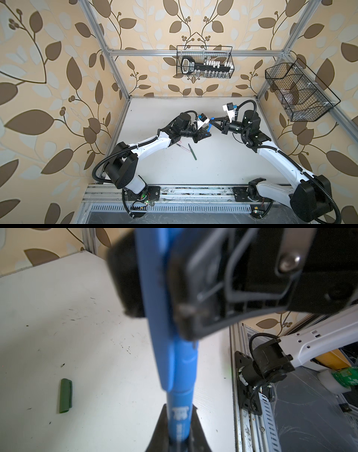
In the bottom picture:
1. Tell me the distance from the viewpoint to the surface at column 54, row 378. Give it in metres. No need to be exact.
Roughly 0.25 m
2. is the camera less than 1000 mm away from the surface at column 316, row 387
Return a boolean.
True
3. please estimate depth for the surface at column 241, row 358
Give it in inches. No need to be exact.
Roughly 18 in
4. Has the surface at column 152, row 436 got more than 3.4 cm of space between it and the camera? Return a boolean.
True
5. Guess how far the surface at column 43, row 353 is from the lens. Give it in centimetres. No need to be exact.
Roughly 26 cm
